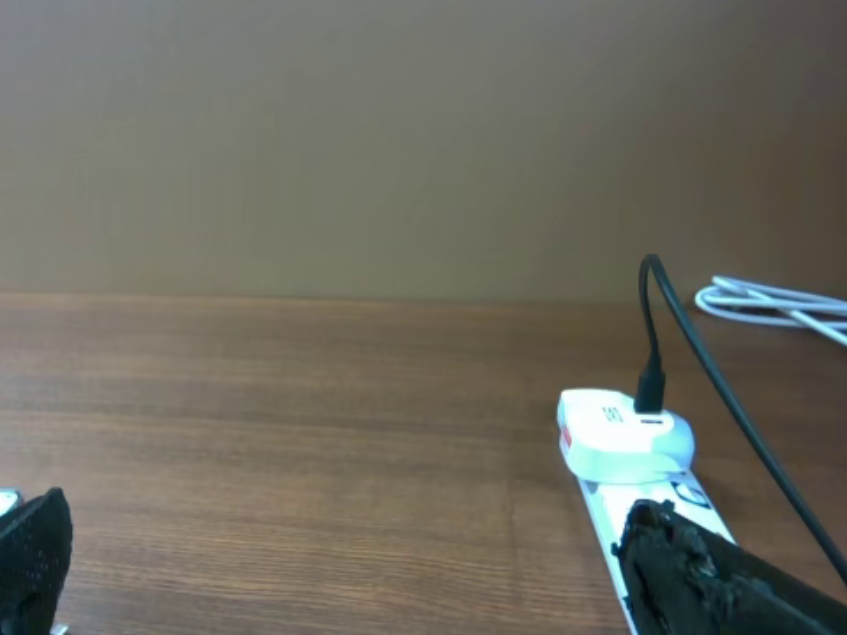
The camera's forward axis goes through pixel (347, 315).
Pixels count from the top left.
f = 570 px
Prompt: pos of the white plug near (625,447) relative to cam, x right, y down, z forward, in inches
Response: (6.3, 3.0, 12.9)

